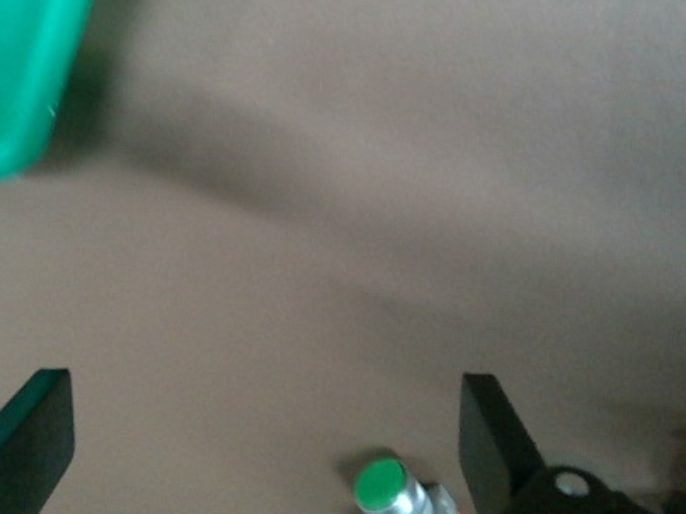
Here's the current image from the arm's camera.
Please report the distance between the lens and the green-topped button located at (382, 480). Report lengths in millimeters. About 282 mm from the camera.
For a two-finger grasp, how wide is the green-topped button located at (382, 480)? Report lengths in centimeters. I'd put it at 2.5 cm.
